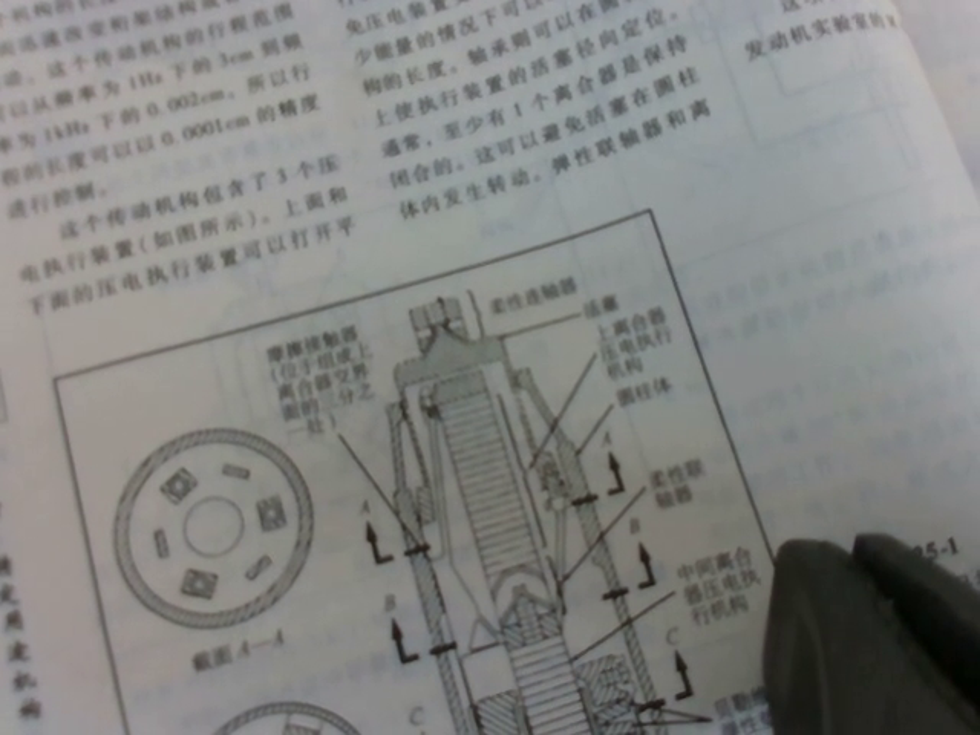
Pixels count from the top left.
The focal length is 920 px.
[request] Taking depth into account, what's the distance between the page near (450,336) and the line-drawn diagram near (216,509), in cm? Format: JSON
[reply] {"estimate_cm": 4.1}
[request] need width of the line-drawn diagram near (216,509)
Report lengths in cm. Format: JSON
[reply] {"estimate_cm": 2.7}
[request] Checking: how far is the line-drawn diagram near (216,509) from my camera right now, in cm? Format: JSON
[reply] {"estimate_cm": 12.9}
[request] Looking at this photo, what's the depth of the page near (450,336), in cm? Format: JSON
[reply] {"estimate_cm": 13.4}
